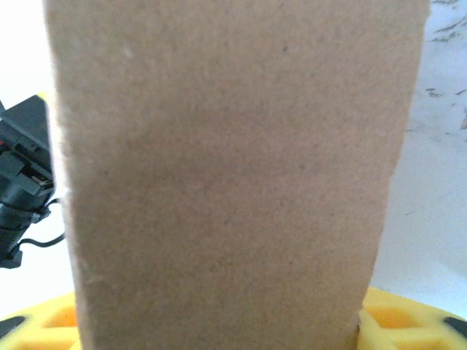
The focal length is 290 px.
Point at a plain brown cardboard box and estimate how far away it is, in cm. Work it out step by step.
Pixel: (228, 131)
Opposite edges: (65, 175), (390, 175)
Apparent size = 390 − 65 = 325 px
Physical size ≈ 6.1 cm
Depth = focal length × physical size / apparent size = 290 × 6.1 / 325 = 5.4 cm
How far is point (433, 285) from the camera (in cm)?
10.6
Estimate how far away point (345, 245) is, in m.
0.060
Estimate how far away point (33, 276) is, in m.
0.641
